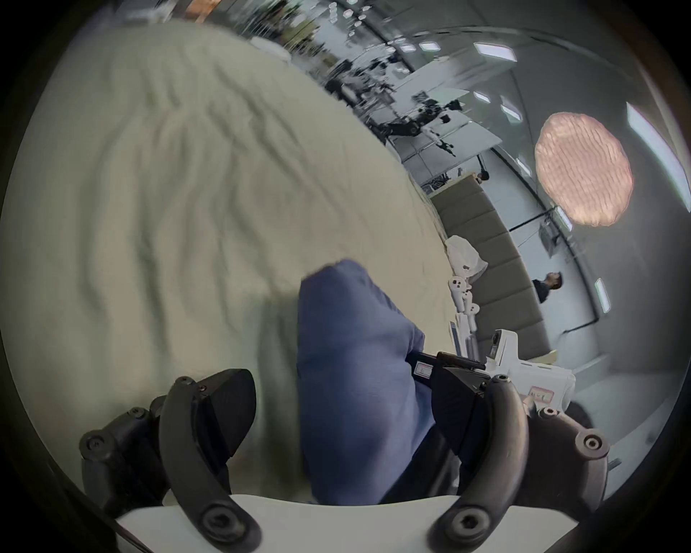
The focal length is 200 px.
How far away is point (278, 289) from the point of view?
0.152 meters

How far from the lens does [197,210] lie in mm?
119

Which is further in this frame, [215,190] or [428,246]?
[428,246]

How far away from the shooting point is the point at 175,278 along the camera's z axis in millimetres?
94

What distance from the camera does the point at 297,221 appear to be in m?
0.199

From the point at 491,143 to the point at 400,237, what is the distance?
301.7 cm

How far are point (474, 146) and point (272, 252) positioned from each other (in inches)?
130.65

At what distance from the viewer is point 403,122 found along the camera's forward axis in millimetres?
2123

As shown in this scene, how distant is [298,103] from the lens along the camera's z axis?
341 mm

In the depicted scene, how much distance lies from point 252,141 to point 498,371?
15.32 inches

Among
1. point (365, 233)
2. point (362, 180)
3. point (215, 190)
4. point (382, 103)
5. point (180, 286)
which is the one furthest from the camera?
point (382, 103)

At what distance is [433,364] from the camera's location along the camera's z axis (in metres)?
0.219

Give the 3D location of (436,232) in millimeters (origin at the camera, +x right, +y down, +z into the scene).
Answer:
(411, -203, 855)

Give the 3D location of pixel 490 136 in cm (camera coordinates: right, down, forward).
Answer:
(210.2, -204.7, 199.8)

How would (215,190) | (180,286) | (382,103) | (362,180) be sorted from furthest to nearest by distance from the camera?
(382,103), (362,180), (215,190), (180,286)

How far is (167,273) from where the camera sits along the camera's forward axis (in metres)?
0.091

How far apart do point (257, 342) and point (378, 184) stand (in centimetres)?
46.3

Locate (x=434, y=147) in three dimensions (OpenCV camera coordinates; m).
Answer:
(1.498, -2.190, 2.771)

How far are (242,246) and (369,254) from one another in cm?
18.6

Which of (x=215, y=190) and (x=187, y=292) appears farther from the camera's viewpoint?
(x=215, y=190)

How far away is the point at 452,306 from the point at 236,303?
0.633 m

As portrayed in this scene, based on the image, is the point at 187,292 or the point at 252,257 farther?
the point at 252,257

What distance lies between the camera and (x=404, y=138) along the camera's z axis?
3.429 m
